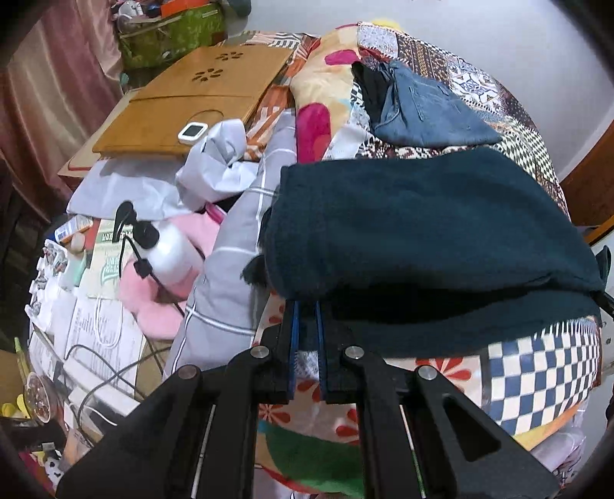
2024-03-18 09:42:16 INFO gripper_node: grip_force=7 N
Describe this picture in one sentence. A black two-fingered gripper points at a dark piece of clothing on a patchwork-covered bed, with folded jeans, a tan board and a lot of clutter around it.
At what distance from the camera does the white pump bottle at 168,250 appear in centimeters? 22.0 cm
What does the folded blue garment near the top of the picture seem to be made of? It seems to be made of denim.
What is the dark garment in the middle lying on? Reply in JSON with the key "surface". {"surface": "bed with a patchwork cover"}
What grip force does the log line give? The log line gives a grip force of 7 N.
